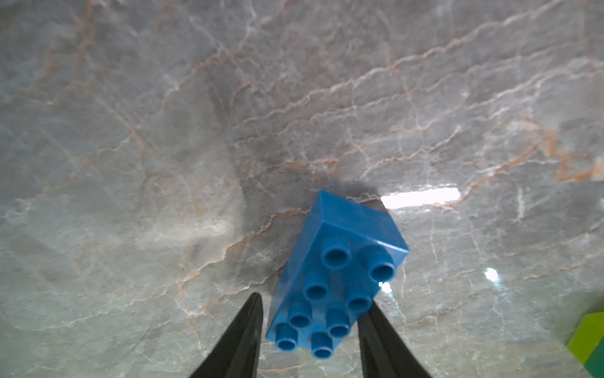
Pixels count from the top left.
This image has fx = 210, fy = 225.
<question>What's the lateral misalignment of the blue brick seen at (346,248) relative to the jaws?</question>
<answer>Right: 1.2 cm</answer>
